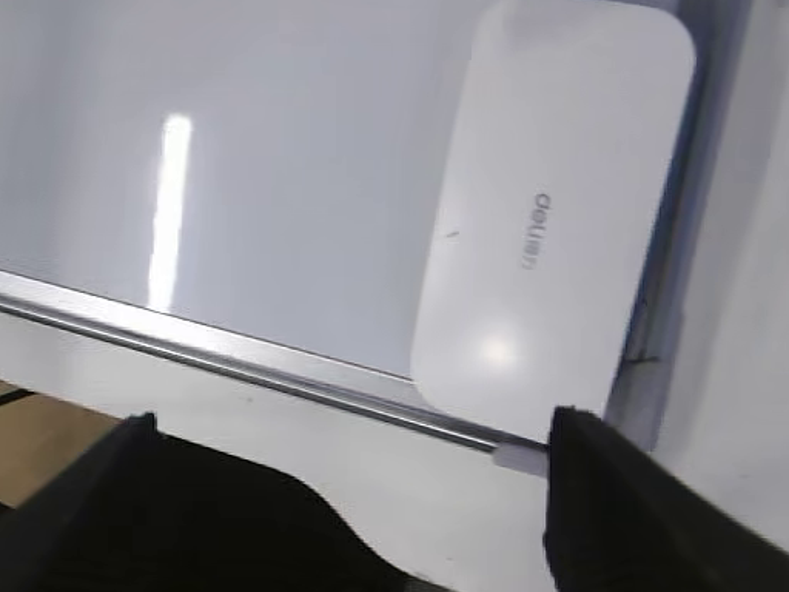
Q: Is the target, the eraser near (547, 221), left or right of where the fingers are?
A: right
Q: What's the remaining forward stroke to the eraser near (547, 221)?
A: 0.112 m
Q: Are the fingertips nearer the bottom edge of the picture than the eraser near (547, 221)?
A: yes
